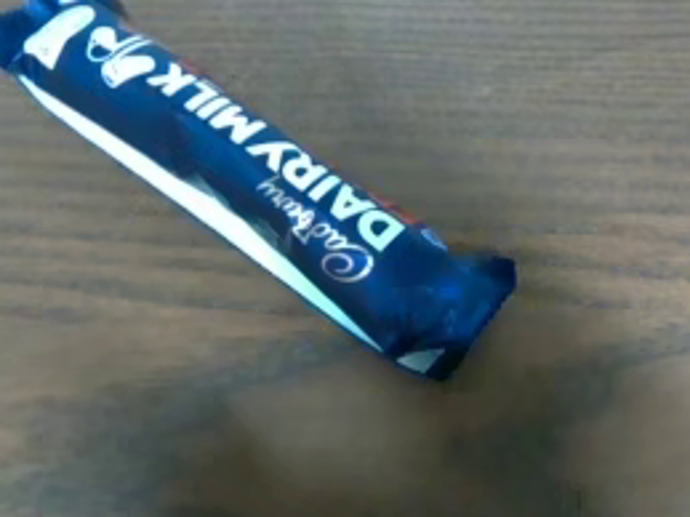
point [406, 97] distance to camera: 9.3 in
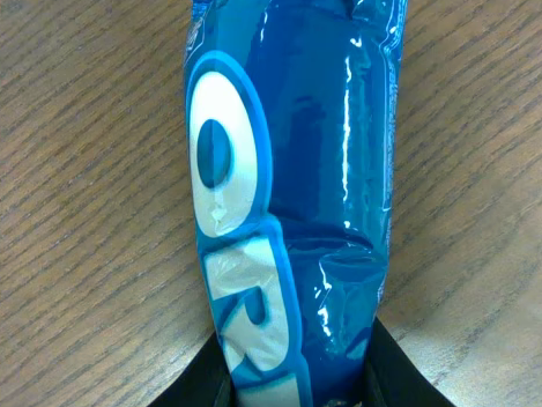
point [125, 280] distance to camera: 4.5 in
